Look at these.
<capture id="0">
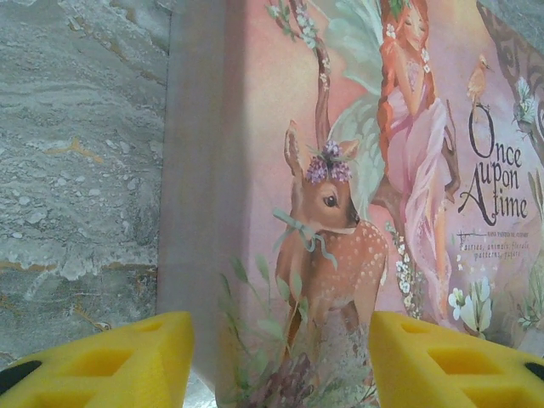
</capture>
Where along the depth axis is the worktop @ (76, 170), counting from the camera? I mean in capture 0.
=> It's 5.5 inches away.
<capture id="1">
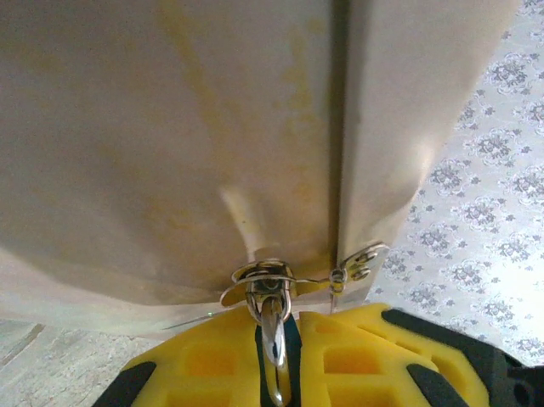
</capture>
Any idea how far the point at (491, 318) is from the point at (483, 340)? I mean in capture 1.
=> About 1.8 inches apart.
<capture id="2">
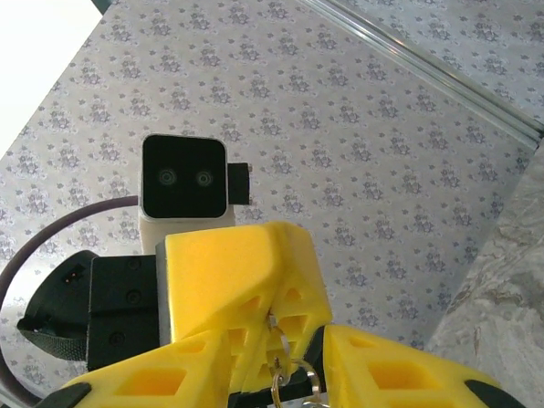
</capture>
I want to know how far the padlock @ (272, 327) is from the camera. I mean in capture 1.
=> Its depth is about 2.6 inches.
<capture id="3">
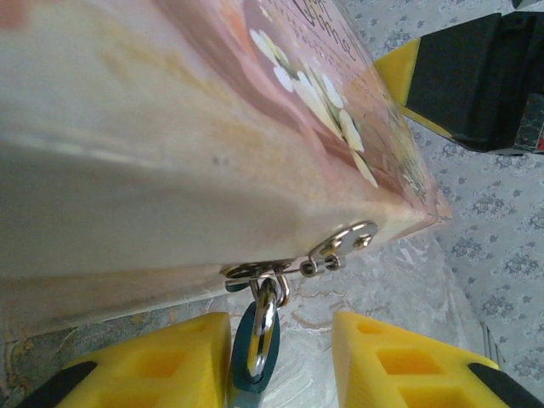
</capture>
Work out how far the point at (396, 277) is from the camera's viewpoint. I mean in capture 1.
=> I'd estimate 25.0 inches.
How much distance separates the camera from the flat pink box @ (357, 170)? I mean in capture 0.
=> The depth is 4.2 inches.
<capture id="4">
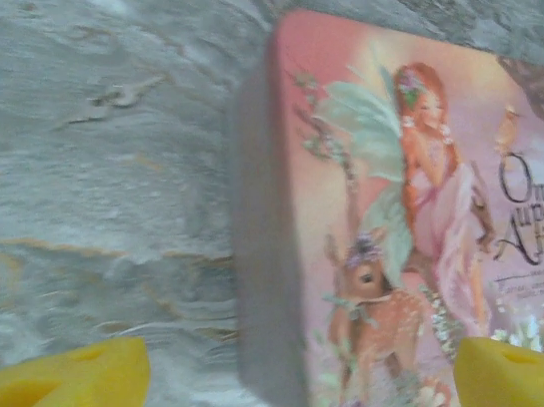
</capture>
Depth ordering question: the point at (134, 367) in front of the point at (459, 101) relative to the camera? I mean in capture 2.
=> yes
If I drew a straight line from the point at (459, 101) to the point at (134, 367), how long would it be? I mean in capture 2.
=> roughly 34.9 inches
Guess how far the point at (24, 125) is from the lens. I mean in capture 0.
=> Roughly 5.1 inches.
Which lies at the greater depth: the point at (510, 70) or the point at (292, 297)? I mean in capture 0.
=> The point at (510, 70).
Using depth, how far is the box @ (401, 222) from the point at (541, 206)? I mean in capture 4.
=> They're about 4.0 inches apart.
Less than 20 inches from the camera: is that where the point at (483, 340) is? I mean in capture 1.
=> no
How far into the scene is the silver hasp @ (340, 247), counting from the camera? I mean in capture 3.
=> Roughly 2.8 inches.
